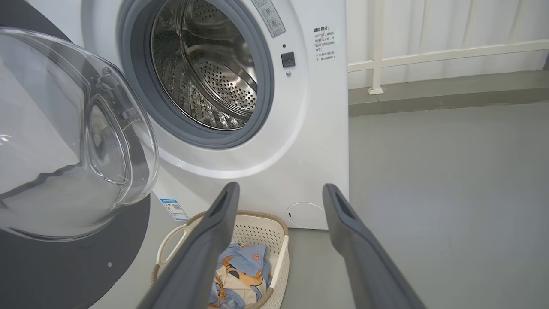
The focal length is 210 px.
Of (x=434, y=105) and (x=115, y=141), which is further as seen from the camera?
(x=434, y=105)

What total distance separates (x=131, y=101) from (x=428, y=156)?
2.864ft

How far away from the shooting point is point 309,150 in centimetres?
41.6

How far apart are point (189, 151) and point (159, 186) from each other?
186 mm

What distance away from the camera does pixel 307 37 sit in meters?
0.302

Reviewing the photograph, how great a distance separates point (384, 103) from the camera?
990 millimetres

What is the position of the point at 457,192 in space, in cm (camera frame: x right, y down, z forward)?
(52.4, 11.4, 58.1)

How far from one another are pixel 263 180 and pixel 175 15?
0.466 metres

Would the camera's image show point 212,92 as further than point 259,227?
Yes

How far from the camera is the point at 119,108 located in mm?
315

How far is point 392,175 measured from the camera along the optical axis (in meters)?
0.692

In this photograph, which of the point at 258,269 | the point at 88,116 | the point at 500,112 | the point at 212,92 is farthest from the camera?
the point at 500,112

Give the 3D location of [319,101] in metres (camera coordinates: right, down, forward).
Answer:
(0.078, -0.087, 0.353)

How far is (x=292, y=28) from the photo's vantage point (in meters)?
0.312

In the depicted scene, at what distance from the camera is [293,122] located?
40.7 cm

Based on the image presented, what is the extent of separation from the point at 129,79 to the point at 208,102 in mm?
255

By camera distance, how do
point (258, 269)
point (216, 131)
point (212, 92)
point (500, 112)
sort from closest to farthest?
point (258, 269)
point (216, 131)
point (212, 92)
point (500, 112)

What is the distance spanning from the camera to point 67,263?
0.237 metres

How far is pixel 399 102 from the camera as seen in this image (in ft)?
3.199

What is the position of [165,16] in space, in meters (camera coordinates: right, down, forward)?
(-0.245, -0.312, 0.473)

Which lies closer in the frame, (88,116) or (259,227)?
(88,116)

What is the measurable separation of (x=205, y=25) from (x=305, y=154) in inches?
18.87

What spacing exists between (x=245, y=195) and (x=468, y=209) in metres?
0.584
